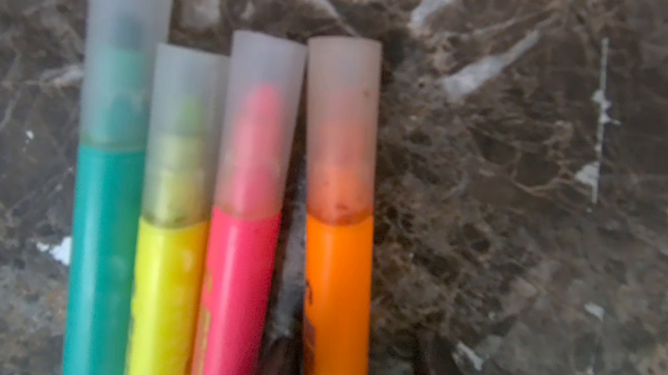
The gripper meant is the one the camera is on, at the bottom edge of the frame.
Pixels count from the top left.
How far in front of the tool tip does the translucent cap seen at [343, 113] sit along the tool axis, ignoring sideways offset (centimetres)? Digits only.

0.8

